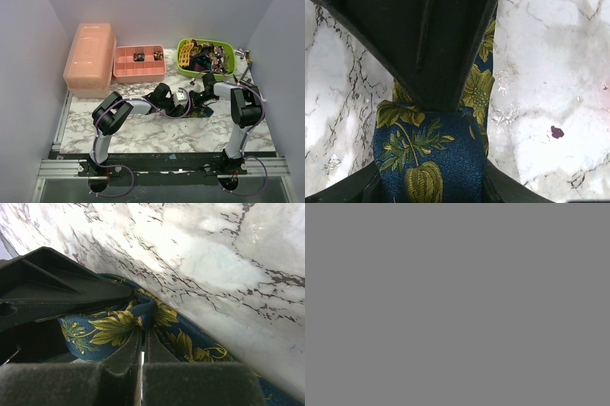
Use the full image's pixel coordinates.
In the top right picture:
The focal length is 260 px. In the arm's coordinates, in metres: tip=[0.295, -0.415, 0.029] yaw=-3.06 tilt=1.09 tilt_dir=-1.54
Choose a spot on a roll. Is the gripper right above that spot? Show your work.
Roll: pixel (429, 172)
Where the gripper would land: (436, 155)
Offset right in the picture: about -0.005 m
Offset up in the picture: about -0.011 m
Picture right, in the arm's axes = (cos(yaw), sin(yaw)) = (cos(-3.06), sin(-3.06)) = (-0.997, -0.082)
Picture up, in the arm's axes = (-sin(yaw), cos(yaw)) = (0.082, -0.997)
Move = offset right * picture right + offset up * picture up = -0.005 * (-0.997, -0.082) + (-0.011) * (0.082, -0.997) = (0.004, 0.011) m
New position = tip + move = (0.295, -0.415) + (0.004, 0.011) = (0.299, -0.404) m
Length of the move = sqrt(0.004^2 + 0.011^2) = 0.012 m
Lined up (within 0.02 m)? 0.012 < 0.02, so yes
